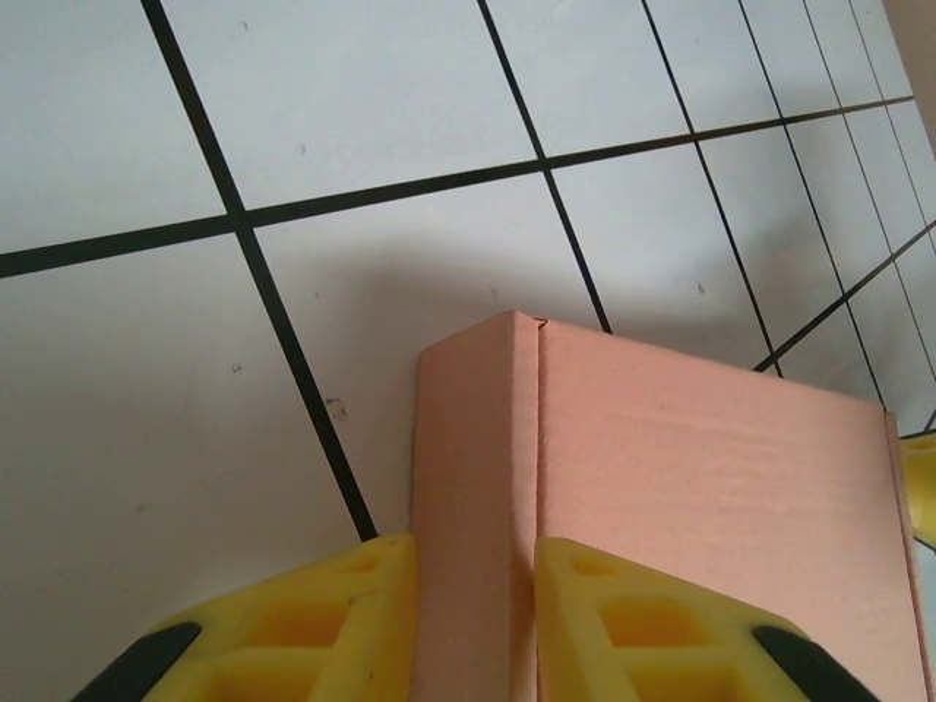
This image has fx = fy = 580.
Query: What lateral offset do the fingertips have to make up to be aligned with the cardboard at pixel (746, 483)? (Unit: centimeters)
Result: right by 6.5cm
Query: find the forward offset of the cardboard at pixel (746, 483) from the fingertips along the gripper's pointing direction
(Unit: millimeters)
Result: approx. 40mm
